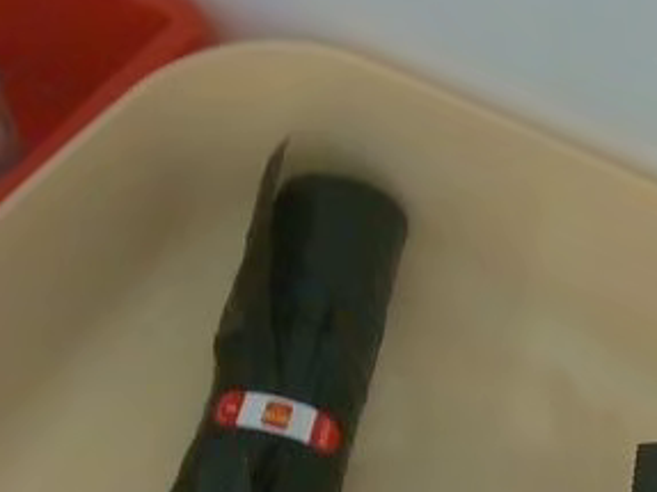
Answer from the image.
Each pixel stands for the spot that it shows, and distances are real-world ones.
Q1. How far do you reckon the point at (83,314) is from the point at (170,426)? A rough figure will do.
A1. 45 mm

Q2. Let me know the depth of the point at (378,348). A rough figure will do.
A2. 284 mm

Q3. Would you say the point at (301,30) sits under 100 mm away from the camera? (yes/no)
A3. no

